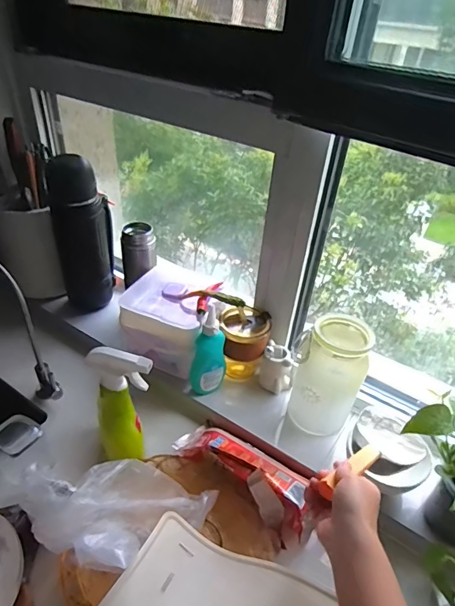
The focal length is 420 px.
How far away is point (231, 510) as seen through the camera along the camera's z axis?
56.5 cm

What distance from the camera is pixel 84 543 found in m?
0.416

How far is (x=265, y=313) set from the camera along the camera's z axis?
2.384 ft

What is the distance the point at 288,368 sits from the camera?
2.280 feet

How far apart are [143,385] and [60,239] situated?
0.399 metres

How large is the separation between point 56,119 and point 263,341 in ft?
2.100

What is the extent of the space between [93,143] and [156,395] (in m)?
0.673

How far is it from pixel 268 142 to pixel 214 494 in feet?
1.604

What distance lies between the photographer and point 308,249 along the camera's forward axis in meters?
0.656

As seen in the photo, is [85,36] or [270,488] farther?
[85,36]

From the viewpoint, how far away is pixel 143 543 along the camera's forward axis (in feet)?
1.571

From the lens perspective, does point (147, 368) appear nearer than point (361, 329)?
Yes

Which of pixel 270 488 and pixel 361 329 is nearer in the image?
pixel 270 488

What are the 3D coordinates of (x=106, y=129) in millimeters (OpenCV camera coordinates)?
(-302, -419, 1094)

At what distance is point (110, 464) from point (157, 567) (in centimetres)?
13.4

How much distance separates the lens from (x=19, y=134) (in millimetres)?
864

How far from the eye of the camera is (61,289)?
899 millimetres

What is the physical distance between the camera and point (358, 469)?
0.496 m

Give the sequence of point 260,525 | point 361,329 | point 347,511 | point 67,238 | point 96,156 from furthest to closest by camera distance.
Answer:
point 96,156, point 67,238, point 361,329, point 260,525, point 347,511

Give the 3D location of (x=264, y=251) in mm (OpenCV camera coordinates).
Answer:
(58, -78, 692)

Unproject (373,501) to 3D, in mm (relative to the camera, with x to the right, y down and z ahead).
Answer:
(153, 208, 427)

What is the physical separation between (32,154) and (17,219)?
0.129 m

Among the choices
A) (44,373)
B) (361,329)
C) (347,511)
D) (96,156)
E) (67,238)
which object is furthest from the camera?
(96,156)
